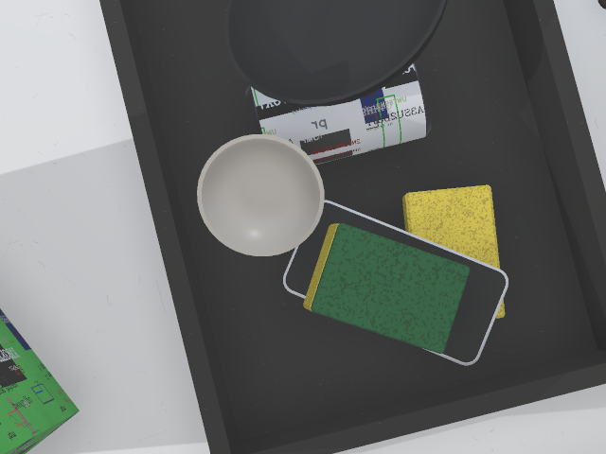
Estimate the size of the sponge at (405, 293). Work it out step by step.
Physical size ~ 9.7 cm
Edges: (317, 264), (456, 310)
Size in pixels = sqrt((456 - 317)**2 + (310 - 264)**2) = 146 px
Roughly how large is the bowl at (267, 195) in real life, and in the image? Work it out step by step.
Physical size ~ 8.5 cm
Edges: (197, 195), (324, 195)
Size in pixels = 324 - 197 = 127 px
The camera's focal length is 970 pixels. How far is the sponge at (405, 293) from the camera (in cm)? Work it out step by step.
Depth = focal length * physical size / size in pixels = 970 * 9.7 / 146 = 64.4 cm
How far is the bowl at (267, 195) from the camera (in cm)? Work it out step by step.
Depth = focal length * physical size / size in pixels = 970 * 8.5 / 127 = 64.9 cm
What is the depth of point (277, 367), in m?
0.719
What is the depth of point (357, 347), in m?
0.720
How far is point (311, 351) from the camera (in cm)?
72.0
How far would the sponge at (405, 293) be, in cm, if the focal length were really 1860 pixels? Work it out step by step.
Depth = focal length * physical size / size in pixels = 1860 * 9.7 / 146 = 123.6 cm
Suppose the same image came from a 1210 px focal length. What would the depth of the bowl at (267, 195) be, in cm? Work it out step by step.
Depth = focal length * physical size / size in pixels = 1210 * 8.5 / 127 = 81.0 cm
